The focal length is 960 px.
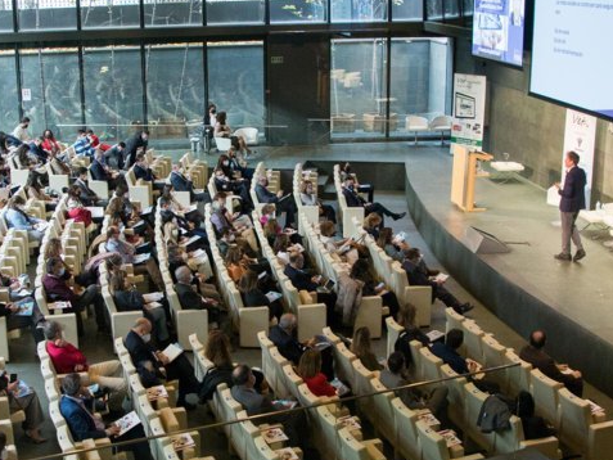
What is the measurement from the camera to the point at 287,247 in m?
14.0

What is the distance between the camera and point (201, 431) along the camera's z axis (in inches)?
294

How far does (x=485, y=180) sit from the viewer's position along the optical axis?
19442 mm

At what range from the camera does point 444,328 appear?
1250cm

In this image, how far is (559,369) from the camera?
9.42 meters

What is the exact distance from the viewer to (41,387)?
10378 mm

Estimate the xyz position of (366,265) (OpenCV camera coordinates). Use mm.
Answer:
(808, 485, 13346)

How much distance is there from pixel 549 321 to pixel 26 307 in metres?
6.26

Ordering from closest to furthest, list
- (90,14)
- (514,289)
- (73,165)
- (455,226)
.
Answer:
(514,289) < (455,226) < (73,165) < (90,14)

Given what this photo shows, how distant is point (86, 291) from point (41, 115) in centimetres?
1411

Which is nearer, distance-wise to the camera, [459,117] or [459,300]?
[459,300]

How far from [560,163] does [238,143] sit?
7.66m

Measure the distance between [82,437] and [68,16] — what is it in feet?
59.6

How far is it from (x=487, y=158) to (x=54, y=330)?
37.2ft

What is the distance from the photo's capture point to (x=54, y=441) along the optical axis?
9.05 m

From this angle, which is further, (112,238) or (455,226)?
(455,226)

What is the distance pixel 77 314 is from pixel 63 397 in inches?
148

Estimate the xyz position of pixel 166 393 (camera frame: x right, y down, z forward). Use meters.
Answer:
(-1.28, 1.49, 8.68)

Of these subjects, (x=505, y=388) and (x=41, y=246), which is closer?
(x=505, y=388)

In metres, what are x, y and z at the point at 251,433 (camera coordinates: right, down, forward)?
(-0.44, 1.62, 7.64)

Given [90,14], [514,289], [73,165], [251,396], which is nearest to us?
[251,396]

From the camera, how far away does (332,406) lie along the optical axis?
25.7 feet

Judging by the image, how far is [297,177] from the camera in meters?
18.1
